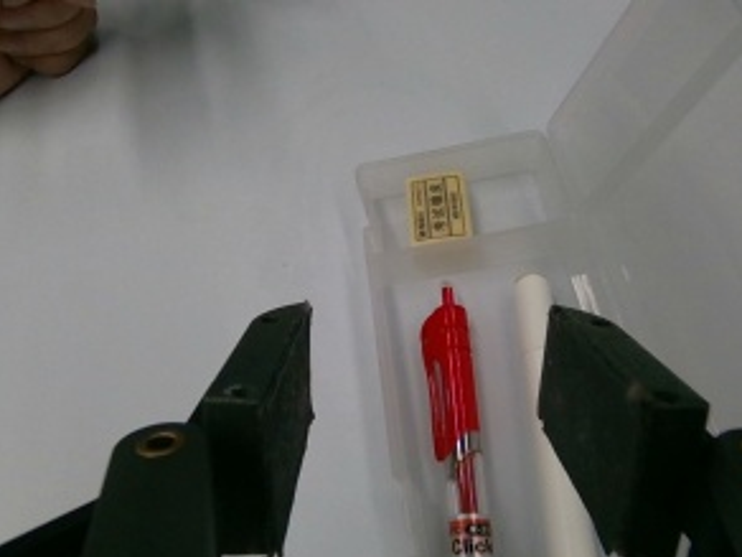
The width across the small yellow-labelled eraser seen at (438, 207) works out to 2.1 cm.
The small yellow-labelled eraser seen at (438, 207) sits 20.2 cm from the camera.
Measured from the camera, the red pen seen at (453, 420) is 16.6 cm away.
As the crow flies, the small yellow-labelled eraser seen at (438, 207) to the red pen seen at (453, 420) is 7.9 cm.
